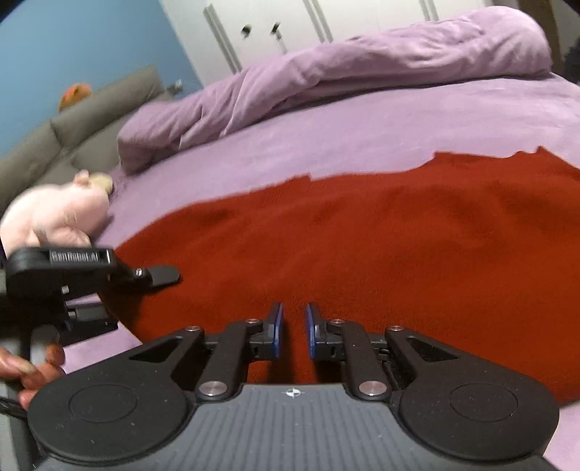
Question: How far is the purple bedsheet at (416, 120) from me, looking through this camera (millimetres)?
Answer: roughly 366 millimetres

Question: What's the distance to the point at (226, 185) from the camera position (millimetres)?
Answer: roughly 444 millimetres

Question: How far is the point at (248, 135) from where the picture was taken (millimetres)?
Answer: roughly 661 millimetres

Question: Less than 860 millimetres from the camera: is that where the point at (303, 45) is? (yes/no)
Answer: no

